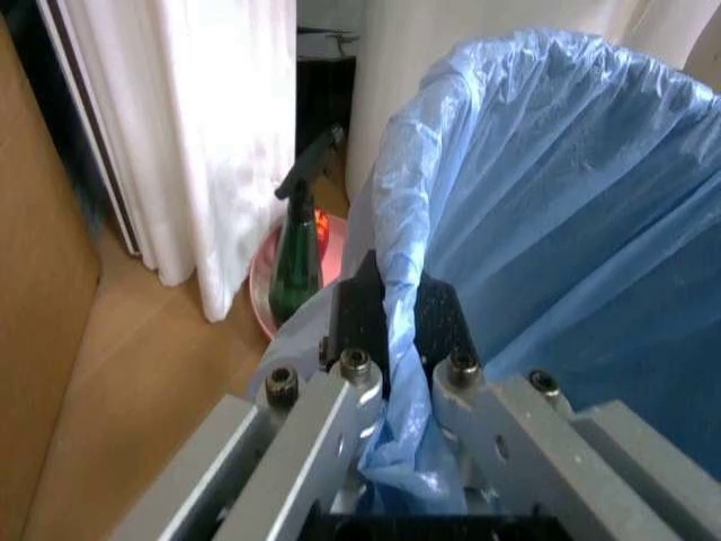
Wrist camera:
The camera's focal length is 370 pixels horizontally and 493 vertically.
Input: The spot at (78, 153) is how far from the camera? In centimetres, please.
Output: 52.4 centimetres
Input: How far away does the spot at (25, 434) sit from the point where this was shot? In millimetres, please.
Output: 378 millimetres
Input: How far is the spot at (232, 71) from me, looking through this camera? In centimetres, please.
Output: 38.5 centimetres
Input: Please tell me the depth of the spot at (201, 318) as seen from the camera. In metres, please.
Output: 0.533 metres
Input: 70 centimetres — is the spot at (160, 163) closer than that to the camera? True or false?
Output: true
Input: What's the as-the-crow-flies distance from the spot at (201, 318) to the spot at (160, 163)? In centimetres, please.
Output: 18.1 centimetres
